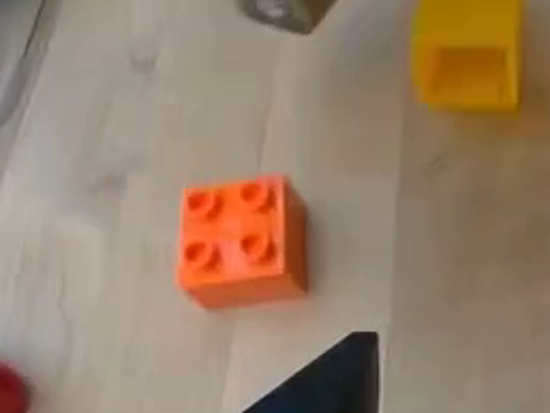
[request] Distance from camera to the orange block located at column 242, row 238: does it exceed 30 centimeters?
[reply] No
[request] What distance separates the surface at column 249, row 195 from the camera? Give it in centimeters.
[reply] 20.8 centimeters
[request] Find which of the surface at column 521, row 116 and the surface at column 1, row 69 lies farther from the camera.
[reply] The surface at column 1, row 69
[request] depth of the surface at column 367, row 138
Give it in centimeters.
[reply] 22.8 centimeters
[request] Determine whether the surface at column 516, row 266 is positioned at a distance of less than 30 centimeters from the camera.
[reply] Yes
